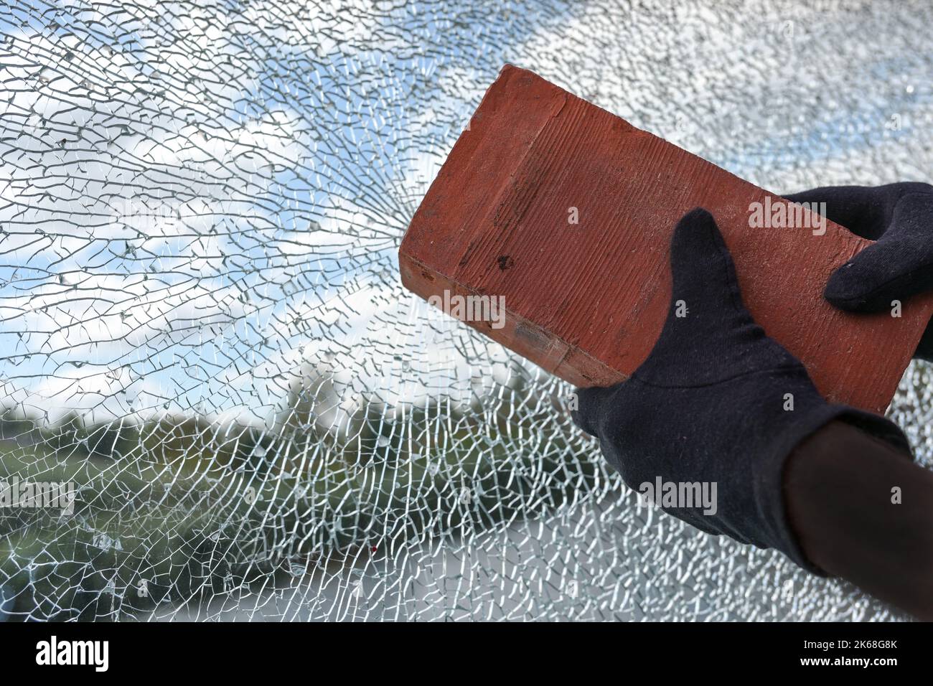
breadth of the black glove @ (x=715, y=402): 10.8 cm
